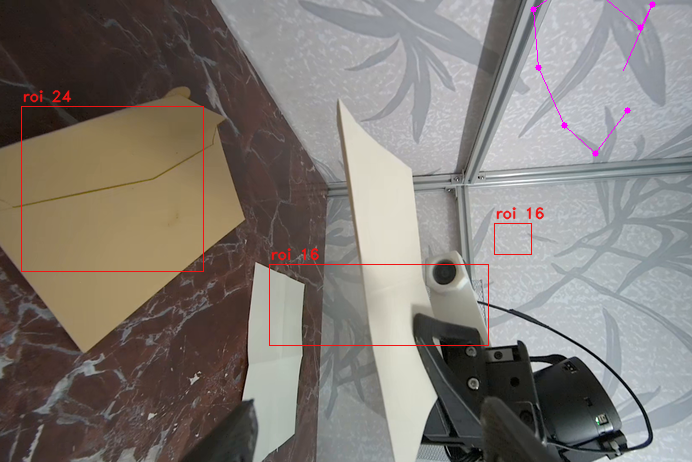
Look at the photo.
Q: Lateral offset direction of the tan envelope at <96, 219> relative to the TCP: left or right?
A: left
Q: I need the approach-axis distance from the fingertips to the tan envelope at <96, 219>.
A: 131 millimetres
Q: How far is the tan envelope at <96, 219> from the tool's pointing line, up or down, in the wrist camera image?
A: 15 millimetres up
